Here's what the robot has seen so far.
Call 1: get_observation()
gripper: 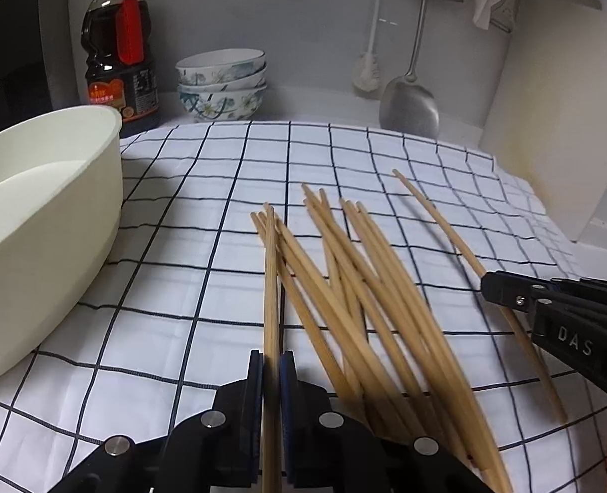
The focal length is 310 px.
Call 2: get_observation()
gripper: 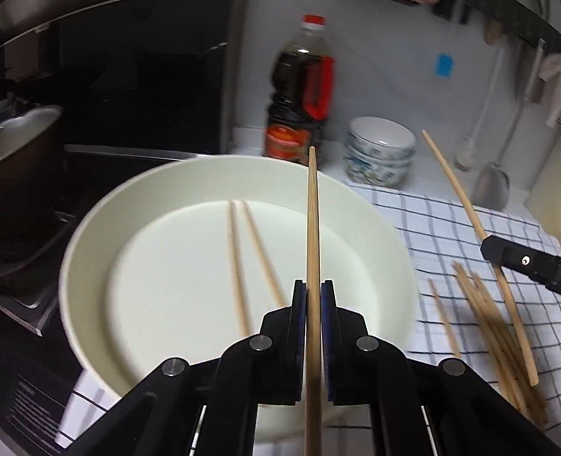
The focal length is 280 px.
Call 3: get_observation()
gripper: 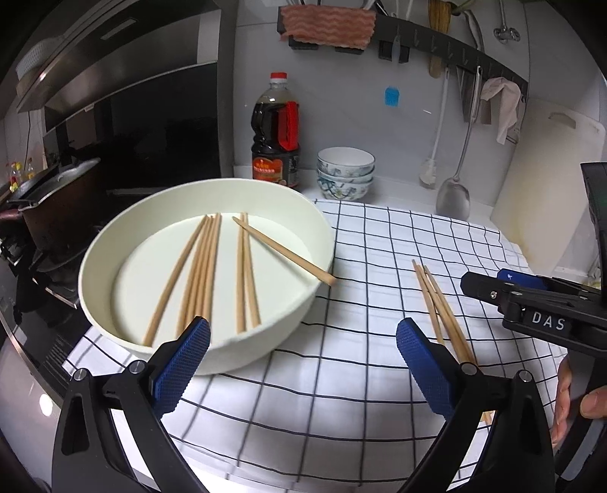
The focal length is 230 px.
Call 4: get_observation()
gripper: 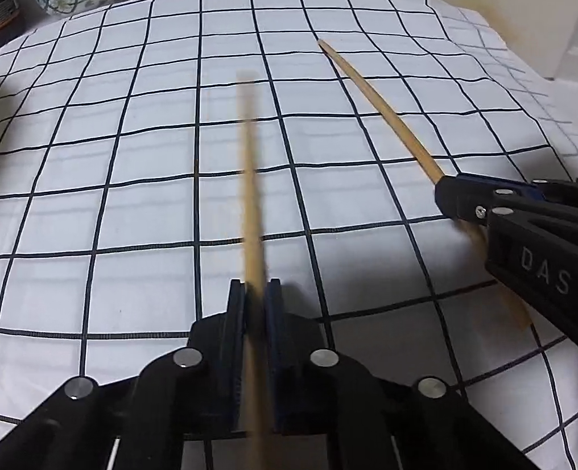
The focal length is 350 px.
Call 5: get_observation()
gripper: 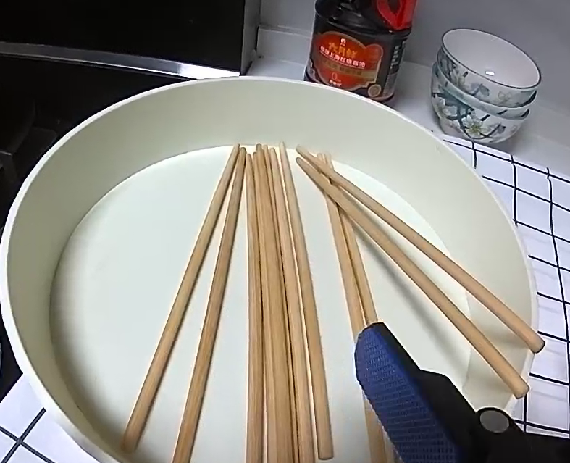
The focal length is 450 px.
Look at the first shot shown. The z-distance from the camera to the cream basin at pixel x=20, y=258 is 0.09 m.
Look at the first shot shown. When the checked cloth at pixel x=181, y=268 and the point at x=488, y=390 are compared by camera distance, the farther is the checked cloth at pixel x=181, y=268.
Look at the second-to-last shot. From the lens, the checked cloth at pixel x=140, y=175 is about 0.16 m away.
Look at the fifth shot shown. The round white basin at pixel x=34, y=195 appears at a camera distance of 0.21 m.
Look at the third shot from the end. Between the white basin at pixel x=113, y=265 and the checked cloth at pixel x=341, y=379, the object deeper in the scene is the white basin.
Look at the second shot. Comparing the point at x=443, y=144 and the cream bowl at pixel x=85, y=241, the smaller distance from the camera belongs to the cream bowl at pixel x=85, y=241.
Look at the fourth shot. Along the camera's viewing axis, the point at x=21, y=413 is 0.09 m out.
